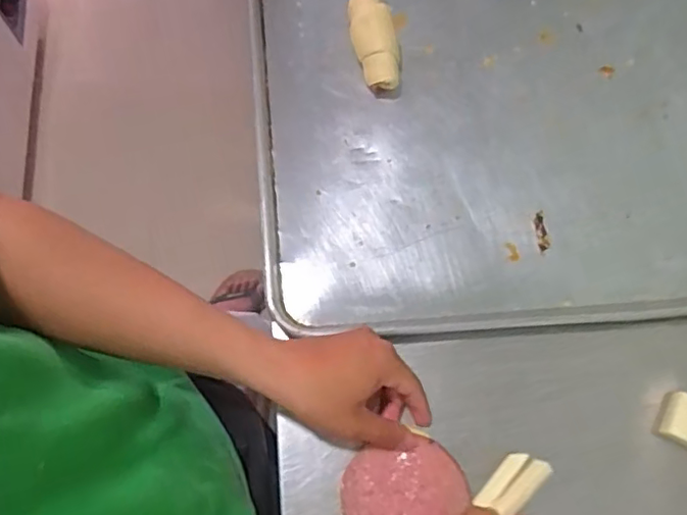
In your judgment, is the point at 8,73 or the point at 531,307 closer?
the point at 531,307

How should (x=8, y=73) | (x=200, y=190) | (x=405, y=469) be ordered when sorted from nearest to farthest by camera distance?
(x=405, y=469) → (x=8, y=73) → (x=200, y=190)

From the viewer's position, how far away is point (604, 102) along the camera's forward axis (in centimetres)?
61.3

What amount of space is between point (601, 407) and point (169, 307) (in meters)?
0.364

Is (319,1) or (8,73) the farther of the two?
(8,73)

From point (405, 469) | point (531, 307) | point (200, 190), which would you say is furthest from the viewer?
point (200, 190)

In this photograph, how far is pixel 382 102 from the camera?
1.935 ft

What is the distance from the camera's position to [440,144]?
0.580 m

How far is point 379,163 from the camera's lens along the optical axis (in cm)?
57.4

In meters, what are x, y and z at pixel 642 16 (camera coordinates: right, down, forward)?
(0.312, -0.252, 0.643)

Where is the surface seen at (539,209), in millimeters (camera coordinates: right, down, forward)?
(182, -45, 569)

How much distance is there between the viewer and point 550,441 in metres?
0.505

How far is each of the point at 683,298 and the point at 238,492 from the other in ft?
1.370

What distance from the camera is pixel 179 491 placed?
37.0 centimetres

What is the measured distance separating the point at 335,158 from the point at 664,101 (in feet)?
1.115

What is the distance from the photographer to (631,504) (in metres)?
0.503

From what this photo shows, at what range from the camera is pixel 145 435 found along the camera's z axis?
0.371 metres

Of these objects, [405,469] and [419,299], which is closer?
[405,469]

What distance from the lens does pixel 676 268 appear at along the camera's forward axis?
563 mm

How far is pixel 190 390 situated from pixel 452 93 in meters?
0.376

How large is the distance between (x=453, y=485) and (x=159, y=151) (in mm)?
1994

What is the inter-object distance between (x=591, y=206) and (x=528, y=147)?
0.265 ft

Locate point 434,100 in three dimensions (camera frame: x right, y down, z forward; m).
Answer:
(0.089, -0.155, 0.595)
